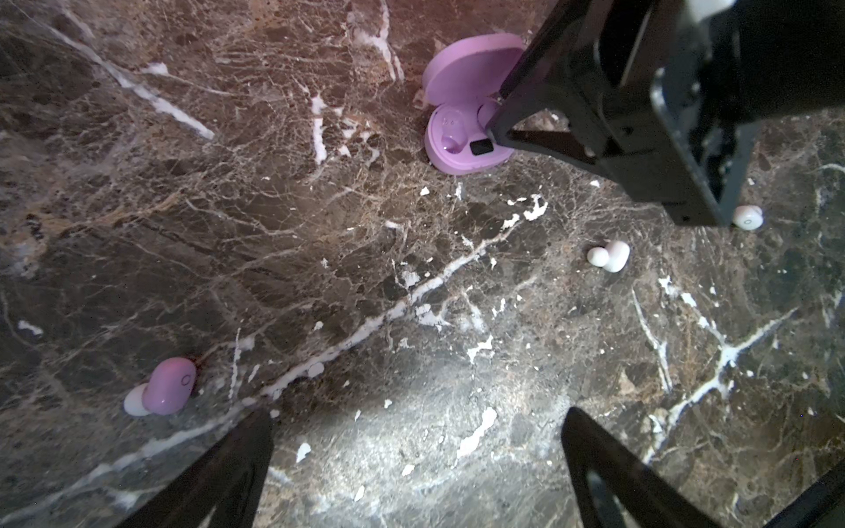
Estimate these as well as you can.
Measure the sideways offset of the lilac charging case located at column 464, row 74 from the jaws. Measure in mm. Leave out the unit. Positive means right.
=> +29
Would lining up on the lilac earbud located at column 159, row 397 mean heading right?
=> no
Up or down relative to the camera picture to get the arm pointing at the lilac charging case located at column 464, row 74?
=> up
